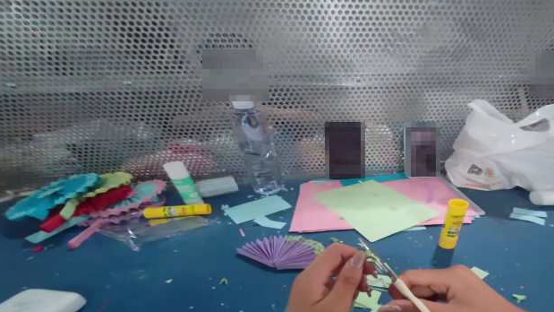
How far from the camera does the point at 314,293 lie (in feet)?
0.615

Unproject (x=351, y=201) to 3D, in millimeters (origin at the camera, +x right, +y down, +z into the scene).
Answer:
(135, 108, 510)

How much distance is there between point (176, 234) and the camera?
0.492 metres

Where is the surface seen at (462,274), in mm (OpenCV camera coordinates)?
(140, 119, 172)

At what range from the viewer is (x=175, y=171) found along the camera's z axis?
563mm

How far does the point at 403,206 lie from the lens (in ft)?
1.495

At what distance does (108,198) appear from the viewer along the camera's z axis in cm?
60.5

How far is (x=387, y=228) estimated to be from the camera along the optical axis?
402 millimetres

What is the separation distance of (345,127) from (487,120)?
0.282m

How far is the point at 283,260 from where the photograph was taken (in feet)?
1.174

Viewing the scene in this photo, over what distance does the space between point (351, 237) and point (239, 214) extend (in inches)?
8.69

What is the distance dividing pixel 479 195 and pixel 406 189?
0.485 ft

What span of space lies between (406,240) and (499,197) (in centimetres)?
25.8

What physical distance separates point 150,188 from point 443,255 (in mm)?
558

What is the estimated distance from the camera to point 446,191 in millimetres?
495

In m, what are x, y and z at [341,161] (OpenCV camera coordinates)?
(0.144, 0.012, 0.643)

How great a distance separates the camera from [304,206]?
523 mm
